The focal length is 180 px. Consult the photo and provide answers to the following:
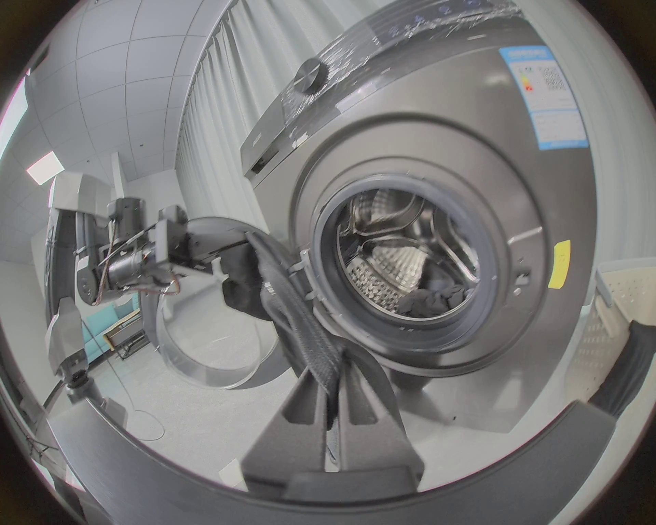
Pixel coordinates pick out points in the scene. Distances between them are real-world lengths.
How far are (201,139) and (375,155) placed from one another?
8.027 feet

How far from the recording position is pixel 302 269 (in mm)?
407

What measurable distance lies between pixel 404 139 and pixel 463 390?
0.437m

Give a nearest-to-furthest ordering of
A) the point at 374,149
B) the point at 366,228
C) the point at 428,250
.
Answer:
the point at 374,149 → the point at 428,250 → the point at 366,228

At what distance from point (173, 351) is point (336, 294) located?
446 mm

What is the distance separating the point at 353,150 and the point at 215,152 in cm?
192.5

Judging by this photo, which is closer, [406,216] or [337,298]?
[337,298]

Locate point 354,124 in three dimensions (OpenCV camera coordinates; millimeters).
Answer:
(34, -181, 195)

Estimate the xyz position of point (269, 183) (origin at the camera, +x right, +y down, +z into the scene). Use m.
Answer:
(-0.127, -0.174, 0.358)

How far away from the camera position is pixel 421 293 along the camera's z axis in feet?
1.293

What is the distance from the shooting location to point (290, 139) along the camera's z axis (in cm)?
26.4

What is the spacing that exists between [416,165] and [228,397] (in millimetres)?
1041

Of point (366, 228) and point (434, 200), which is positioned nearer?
point (434, 200)

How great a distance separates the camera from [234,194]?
1.427 meters

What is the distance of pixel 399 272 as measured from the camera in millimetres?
609

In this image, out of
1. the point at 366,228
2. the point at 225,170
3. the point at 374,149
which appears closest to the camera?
the point at 374,149

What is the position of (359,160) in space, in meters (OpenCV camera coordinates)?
(0.044, -0.144, 0.226)

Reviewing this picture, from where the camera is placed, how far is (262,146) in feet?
1.012

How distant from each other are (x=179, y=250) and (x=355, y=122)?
25.9 centimetres

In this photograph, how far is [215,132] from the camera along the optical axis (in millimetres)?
1280

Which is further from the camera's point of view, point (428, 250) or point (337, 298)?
point (428, 250)

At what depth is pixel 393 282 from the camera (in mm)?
636

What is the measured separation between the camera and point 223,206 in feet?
5.501
